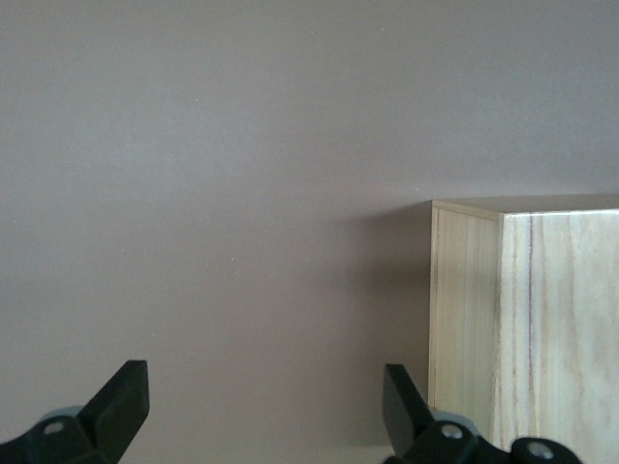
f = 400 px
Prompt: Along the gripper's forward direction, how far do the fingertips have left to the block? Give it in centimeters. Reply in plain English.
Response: The axial distance from the jaws to the block is 24.9 cm.

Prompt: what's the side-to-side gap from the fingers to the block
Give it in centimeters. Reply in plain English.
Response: Laterally, the block lies away from the gripper tips by 25.4 cm to the right.

